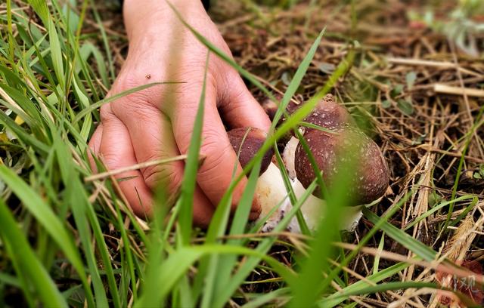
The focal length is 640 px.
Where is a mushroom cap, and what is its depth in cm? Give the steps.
Location: (339, 154)
Endpoints: (299, 143), (388, 180)
Size in the image = √((388 - 299)² + (180 - 143)²) = 96 px
Real size ≈ 5.4 cm
Depth = focal length · real size / size in the image = 640 · 5.4 / 96 = 36.0 cm
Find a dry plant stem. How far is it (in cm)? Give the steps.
Location: (431, 64)
Endpoints: (386, 58), (481, 74)
Size in the image = √((481 - 386)² + (74 - 58)²) = 96 px
Real size ≈ 8.6 cm
Depth = focal length · real size / size in the image = 640 · 8.6 / 96 = 57.3 cm
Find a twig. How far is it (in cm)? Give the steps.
Location: (135, 167)
Endpoints: (84, 179), (203, 158)
Size in the image = √((203 - 84)² + (179 - 158)²) = 121 px
Real size ≈ 5.9 cm
Depth = focal length · real size / size in the image = 640 · 5.9 / 121 = 31.2 cm
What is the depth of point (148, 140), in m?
0.383
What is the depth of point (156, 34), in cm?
43.0
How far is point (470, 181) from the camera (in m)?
0.431
